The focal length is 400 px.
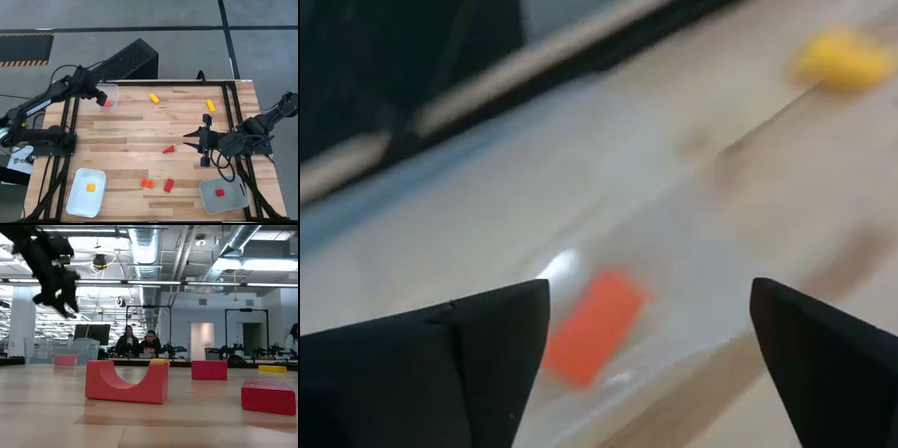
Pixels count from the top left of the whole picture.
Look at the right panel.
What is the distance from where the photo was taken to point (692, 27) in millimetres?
320

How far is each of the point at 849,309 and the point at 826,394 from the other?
0.239 meters

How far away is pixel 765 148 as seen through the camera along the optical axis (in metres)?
0.298

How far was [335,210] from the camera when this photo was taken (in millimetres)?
256

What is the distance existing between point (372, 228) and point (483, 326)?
0.216m

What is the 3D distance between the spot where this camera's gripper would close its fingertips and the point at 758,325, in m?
0.028

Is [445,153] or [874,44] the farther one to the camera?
[874,44]

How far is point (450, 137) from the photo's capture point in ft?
0.906

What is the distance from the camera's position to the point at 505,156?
0.277 m

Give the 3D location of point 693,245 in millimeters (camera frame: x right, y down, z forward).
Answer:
(65, 15, 273)

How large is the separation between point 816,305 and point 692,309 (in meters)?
0.182

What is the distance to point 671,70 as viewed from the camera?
30.8 centimetres

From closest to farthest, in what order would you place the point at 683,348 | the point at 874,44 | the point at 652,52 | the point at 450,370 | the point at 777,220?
the point at 450,370 < the point at 683,348 < the point at 777,220 < the point at 652,52 < the point at 874,44

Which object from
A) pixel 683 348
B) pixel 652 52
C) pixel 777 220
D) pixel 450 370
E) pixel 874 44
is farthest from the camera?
pixel 874 44

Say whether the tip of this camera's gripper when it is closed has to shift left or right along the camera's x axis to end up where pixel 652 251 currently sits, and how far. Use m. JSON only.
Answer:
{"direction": "right", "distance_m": 0.021}

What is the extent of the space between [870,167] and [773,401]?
0.192 m

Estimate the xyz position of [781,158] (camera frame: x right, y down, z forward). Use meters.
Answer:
(0.137, -0.049, 0.297)

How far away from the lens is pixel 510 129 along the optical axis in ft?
0.926

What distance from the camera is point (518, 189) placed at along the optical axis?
0.272m

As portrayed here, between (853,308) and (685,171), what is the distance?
15.0 cm

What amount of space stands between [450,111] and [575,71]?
0.298ft

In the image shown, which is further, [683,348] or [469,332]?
[683,348]

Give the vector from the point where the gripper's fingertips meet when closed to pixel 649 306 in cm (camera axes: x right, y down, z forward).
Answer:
(1.8, 3.3, 15.0)

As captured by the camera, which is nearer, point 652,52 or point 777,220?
point 777,220

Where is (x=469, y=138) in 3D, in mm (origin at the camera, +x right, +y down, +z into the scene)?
(-87, -58, 277)

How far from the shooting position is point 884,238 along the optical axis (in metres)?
0.287

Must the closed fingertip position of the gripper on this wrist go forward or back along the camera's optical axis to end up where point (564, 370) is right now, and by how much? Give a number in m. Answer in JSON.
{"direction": "forward", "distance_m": 0.105}
